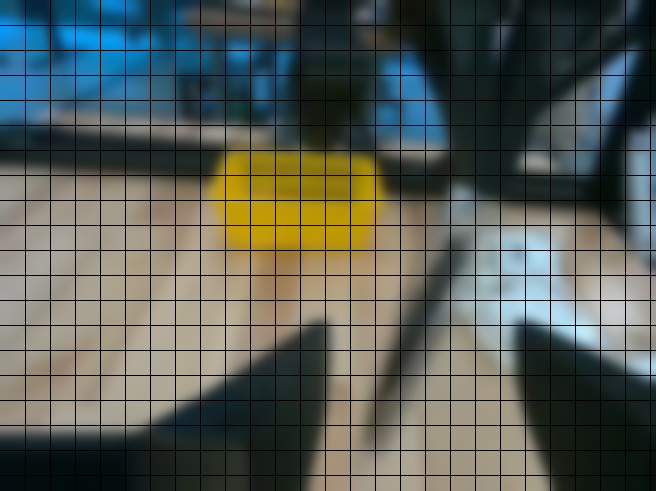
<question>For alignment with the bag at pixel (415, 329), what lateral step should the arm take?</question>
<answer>Left: 0.1 in.</answer>
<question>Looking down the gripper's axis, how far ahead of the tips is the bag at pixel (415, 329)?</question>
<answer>0.5 in.</answer>
